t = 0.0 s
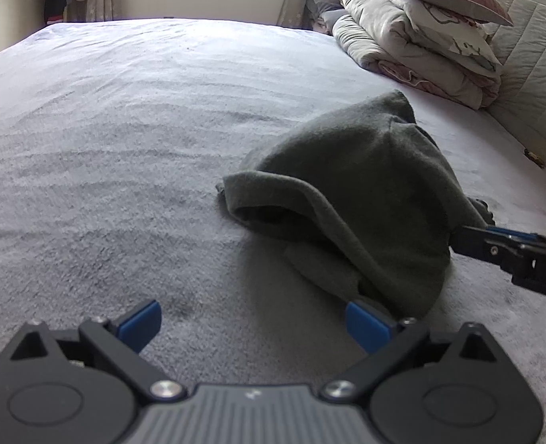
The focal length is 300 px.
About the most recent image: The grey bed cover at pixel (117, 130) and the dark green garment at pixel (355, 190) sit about 11.1 inches from each other.
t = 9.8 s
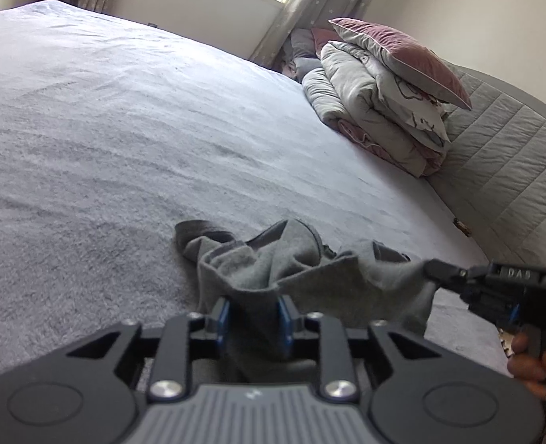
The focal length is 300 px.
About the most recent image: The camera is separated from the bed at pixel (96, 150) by 11.8 inches.
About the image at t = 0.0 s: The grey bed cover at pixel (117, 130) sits 12.2 inches from the camera.
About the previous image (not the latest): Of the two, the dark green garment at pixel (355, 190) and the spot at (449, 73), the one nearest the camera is the dark green garment at pixel (355, 190).
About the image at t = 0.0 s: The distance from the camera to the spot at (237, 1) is 74.4 inches.
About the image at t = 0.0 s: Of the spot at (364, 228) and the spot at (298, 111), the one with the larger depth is the spot at (298, 111).
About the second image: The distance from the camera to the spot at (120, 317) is 7.3 inches.
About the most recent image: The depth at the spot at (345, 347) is 3.2 inches.
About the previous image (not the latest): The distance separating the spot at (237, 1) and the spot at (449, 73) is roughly 74.9 inches.
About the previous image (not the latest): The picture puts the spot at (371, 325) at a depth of 4.4 inches.
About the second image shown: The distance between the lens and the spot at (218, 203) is 13.6 inches.
